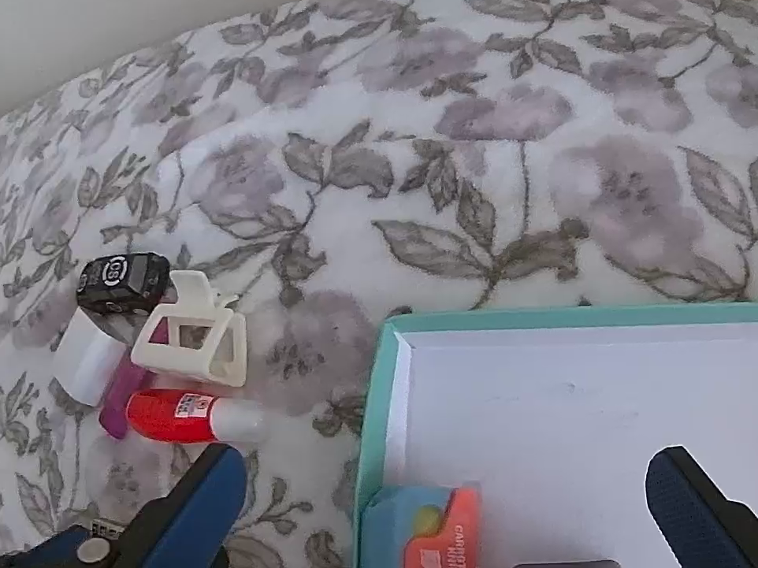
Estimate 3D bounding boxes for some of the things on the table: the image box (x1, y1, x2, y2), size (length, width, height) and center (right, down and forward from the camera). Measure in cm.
red bottle: [126, 388, 267, 444]; [7.2, 2.2, 2.0]; [-8.6, 6.1, 20.7] cm
cream plastic hair clip: [131, 270, 247, 387]; [4.9, 4.7, 2.8]; [-8.7, 2.2, 22.1] cm

